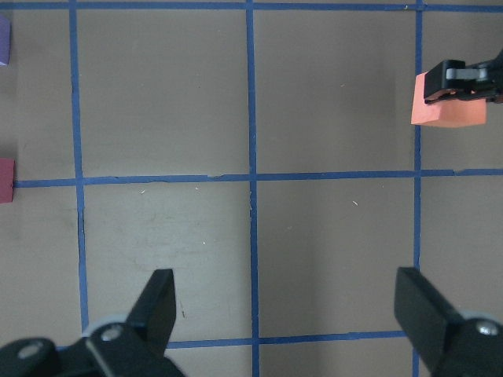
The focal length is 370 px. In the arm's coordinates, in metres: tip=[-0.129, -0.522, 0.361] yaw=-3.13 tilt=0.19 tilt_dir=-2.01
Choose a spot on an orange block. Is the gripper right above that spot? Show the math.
Orange block: pixel (454, 113)
Going straight down, the gripper lands at: (250, 207)
Offset right in the picture ~ 0.218 m
Offset up in the picture ~ 0.107 m
Picture right, in the arm's axes = (cos(yaw), sin(yaw)) = (cos(-3.13), sin(-3.13)) = (-1.000, -0.012)
Picture up, in the arm's axes = (-sin(yaw), cos(yaw)) = (0.012, -1.000)
Move = offset right * picture right + offset up * picture up = 0.218 * (-1.000, -0.012) + 0.107 * (0.012, -1.000) = (-0.217, -0.110) m
New position = tip + move = (-0.129, -0.522) + (-0.217, -0.110) = (-0.346, -0.632) m
Length of the move = sqrt((-0.217)**2 + (-0.110)**2) = 0.243 m
Lined up (within 0.02 m)? 0.243 >= 0.02, so no
